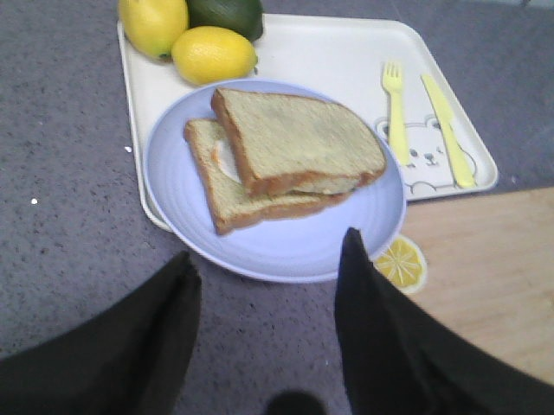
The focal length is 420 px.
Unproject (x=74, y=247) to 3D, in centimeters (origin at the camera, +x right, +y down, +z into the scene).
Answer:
(-15.2, 4.5, 32.1)

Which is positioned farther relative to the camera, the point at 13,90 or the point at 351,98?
the point at 351,98

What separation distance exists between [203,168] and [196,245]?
74 millimetres

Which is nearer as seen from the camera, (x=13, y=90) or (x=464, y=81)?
(x=13, y=90)

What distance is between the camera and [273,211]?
0.340m

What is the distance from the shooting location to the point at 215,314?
1.061ft

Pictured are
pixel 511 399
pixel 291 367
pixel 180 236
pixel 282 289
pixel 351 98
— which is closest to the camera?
pixel 511 399

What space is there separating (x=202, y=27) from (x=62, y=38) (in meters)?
0.141

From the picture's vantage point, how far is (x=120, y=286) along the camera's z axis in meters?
0.315

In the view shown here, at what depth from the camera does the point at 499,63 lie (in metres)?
0.617

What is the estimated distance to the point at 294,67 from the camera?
49.1cm

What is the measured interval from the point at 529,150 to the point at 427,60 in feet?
0.552

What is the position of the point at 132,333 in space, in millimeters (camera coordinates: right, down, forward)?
(-26, 26, 76)

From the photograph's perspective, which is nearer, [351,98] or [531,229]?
[531,229]

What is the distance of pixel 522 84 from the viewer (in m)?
0.604

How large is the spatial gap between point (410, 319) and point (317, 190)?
246 millimetres

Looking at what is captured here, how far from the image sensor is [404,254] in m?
0.375

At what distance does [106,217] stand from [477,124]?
439 mm

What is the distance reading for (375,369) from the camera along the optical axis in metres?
0.092

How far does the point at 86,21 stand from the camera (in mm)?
443

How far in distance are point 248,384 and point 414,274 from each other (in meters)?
0.165

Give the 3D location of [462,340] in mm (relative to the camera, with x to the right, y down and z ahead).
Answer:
(34, 28, 79)

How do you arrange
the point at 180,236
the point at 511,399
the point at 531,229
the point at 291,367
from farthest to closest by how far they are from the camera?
the point at 531,229 → the point at 291,367 → the point at 180,236 → the point at 511,399
